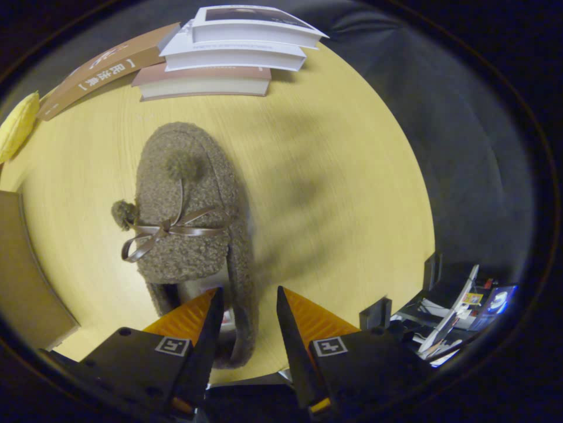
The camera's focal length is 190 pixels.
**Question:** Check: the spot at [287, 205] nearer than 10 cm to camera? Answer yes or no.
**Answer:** No.

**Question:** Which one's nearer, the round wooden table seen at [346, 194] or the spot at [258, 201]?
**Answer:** The spot at [258, 201].

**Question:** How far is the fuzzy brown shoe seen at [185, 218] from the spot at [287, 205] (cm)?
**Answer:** 11.9 cm.

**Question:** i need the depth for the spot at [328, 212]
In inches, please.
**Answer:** 8.6 in.

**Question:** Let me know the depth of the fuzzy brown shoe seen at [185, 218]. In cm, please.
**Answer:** 10.3 cm.

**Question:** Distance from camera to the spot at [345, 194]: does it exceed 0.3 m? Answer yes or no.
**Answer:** No.

